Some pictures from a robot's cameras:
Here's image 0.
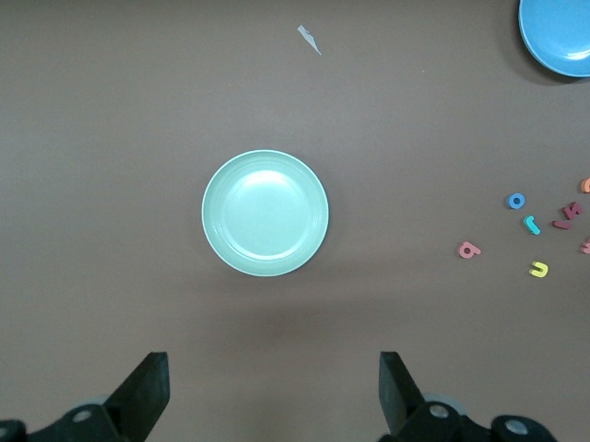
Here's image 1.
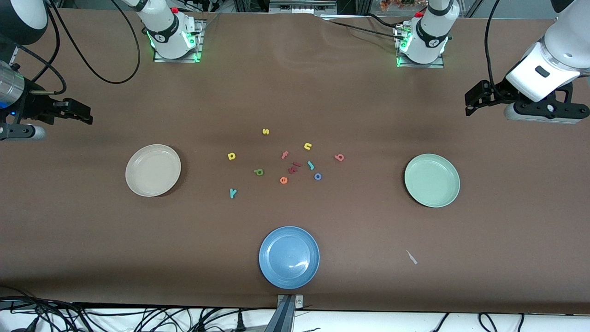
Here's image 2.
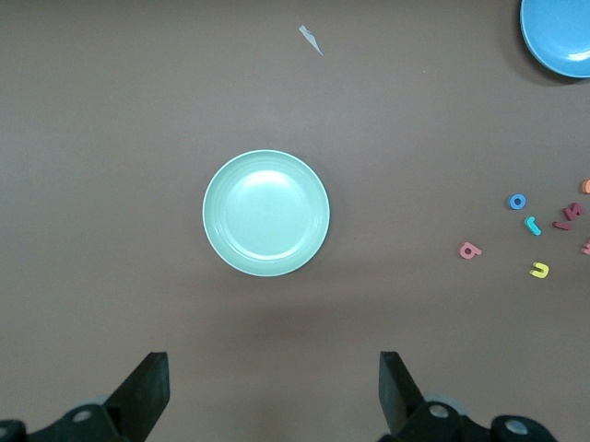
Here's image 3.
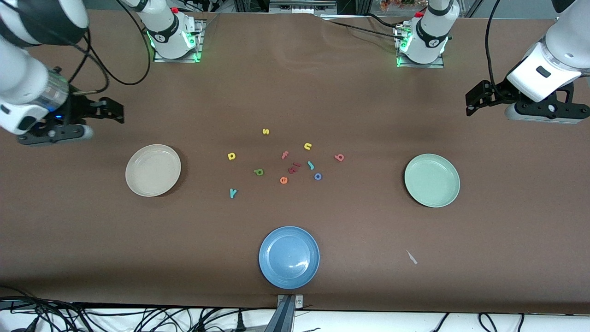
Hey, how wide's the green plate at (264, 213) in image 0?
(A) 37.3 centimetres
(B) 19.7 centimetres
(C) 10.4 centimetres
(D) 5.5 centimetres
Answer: (B)
